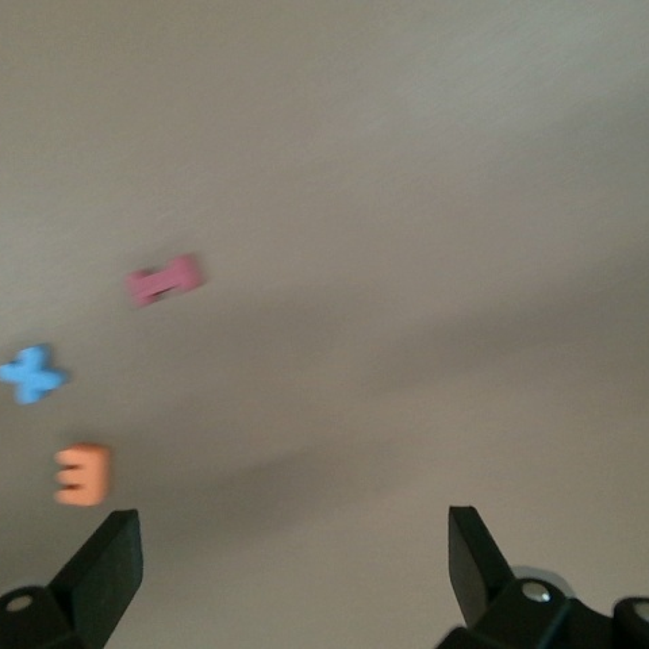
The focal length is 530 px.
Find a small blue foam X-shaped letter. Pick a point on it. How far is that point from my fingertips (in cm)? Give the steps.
Where the fingertips would meet: pixel (294, 517), depth ≈ 16.4 cm
Small blue foam X-shaped letter: pixel (30, 372), depth ≈ 26.2 cm
Ahead = object depth - fingertip depth = 26.2 - 16.4 = 9.8 cm
Right of the fingertips ≈ -14.0 cm
Down from the fingertips ≈ -3.7 cm
Distance = √(ahead² + right² + down²) = √(9.8² + (-14.0)² + (-3.7)²) = 17.5 cm
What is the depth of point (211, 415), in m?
0.274
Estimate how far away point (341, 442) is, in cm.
27.6
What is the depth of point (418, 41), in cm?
23.4
